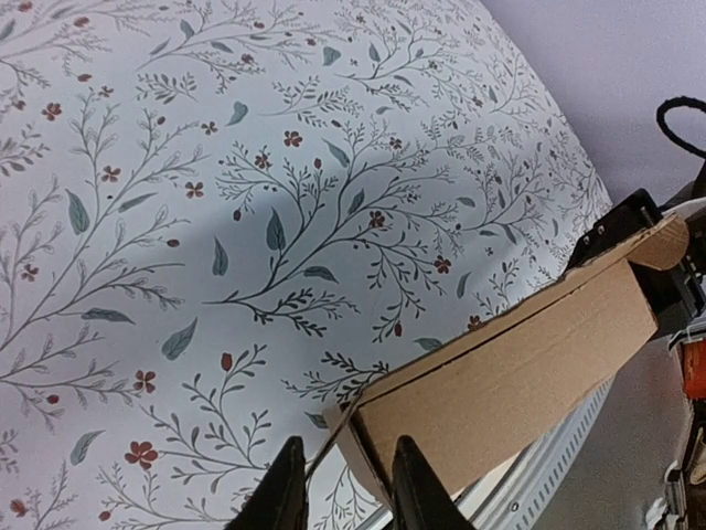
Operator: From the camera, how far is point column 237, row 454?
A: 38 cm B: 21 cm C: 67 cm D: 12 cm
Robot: B
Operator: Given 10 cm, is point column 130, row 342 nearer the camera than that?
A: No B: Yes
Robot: A
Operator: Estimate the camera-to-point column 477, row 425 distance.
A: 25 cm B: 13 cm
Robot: B
